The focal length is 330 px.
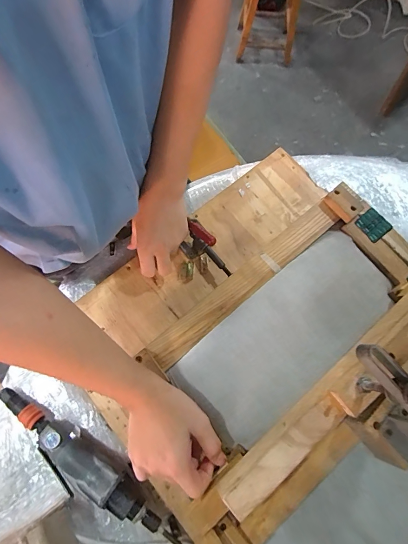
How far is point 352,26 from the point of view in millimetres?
1934

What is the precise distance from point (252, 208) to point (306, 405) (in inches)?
13.29

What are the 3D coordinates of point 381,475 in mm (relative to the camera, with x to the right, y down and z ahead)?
(262, 300, 480)

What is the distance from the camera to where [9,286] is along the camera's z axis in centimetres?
28.6

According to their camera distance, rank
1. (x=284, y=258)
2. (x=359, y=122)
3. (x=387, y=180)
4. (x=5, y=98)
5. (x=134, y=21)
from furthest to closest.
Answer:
(x=359, y=122) → (x=387, y=180) → (x=284, y=258) → (x=134, y=21) → (x=5, y=98)

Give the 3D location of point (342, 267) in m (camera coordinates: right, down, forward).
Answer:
(0.215, -0.007, 0.504)

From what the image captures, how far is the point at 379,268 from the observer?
525 millimetres

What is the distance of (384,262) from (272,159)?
0.276 meters

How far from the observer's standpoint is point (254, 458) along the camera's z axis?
0.380m

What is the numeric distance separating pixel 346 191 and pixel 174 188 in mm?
284

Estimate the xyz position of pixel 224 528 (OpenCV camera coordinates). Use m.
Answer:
(0.025, 0.314, 0.399)

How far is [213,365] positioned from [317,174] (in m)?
0.441

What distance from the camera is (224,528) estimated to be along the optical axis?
0.399 metres

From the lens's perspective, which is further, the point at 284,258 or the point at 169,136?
the point at 284,258

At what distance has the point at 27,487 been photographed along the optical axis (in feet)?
1.522

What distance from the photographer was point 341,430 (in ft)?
1.449

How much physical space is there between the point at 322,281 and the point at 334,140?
55.42 inches

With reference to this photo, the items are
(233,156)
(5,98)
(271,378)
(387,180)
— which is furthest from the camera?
(233,156)

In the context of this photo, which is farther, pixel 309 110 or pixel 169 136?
pixel 309 110

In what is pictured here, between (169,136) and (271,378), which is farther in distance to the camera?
(271,378)

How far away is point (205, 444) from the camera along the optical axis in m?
0.400

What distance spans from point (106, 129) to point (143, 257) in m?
0.237

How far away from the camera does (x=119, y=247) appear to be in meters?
0.574
